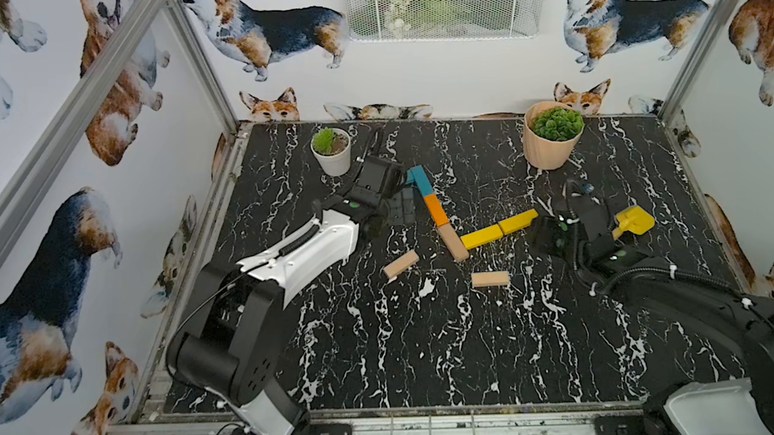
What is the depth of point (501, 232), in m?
1.010
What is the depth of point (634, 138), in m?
1.210
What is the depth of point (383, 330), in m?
0.881
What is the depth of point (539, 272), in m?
0.961
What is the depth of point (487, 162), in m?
1.158
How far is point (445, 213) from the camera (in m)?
1.051
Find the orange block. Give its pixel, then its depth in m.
(437, 213), 1.043 m
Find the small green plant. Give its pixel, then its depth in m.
(324, 138), 1.053 m
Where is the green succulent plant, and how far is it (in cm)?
(557, 124), 106.4 cm
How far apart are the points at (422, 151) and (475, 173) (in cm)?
15.1
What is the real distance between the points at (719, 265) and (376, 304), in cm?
72.5
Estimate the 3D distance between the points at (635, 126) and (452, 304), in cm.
71.0
